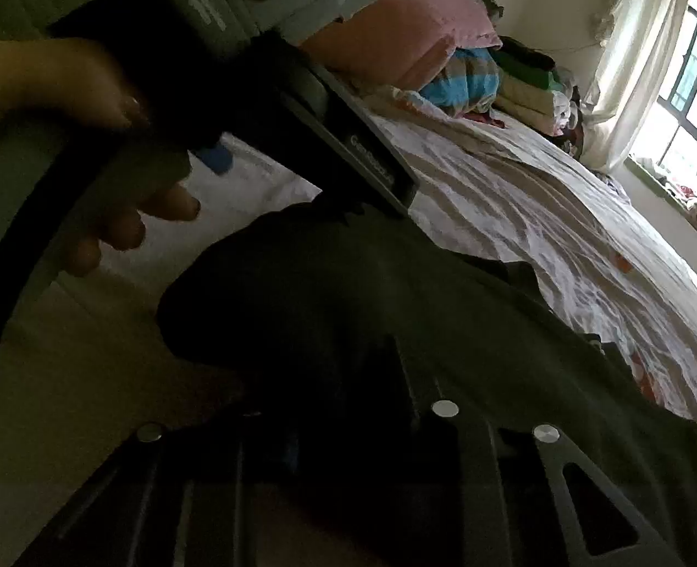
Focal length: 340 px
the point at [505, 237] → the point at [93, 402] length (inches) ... 14.1
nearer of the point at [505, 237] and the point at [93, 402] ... point at [93, 402]
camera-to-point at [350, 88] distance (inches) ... 20.3
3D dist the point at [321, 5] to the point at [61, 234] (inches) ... 4.3
